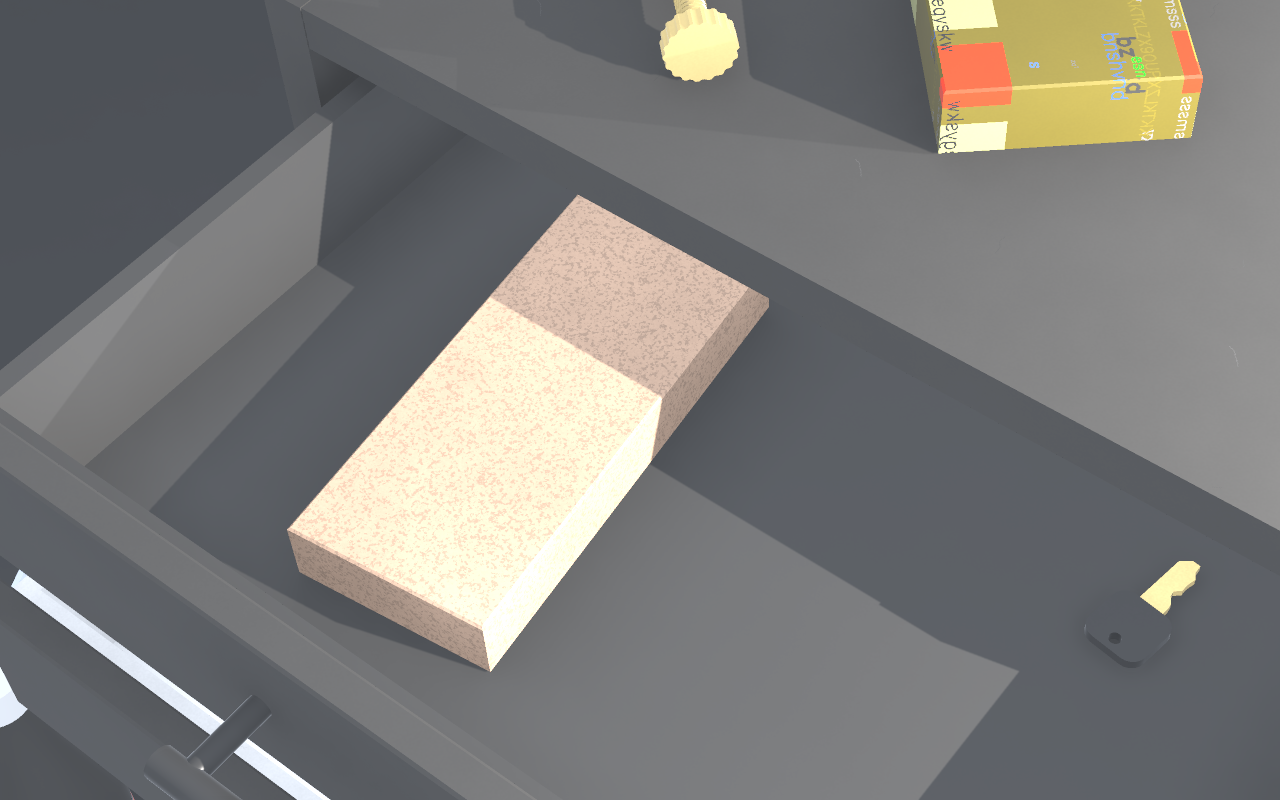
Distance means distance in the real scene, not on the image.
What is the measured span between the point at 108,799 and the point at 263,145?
54.4cm

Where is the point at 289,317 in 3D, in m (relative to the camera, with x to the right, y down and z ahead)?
(-0.119, -0.028, 0.741)

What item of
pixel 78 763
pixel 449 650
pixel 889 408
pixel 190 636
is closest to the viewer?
pixel 190 636

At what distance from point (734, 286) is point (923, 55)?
9.6 centimetres

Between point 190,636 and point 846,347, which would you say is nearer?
point 190,636

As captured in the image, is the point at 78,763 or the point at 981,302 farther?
the point at 78,763

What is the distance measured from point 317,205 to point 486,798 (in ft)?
0.86

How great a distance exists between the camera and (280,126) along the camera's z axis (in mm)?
1336

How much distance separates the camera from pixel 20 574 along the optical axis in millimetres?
1074

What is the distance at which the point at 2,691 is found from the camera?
0.81 metres

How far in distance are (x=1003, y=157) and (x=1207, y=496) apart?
13.3cm

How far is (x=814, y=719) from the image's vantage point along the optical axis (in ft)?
2.08

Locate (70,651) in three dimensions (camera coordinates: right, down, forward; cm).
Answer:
(-18.0, 7.9, 68.7)

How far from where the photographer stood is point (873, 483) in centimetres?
68.6

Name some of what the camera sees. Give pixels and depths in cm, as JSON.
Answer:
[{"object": "box", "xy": [524, 433], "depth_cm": 67.4}]

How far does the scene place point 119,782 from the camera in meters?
0.89

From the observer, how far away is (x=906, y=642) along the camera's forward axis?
0.65 m

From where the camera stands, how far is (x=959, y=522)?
0.68m
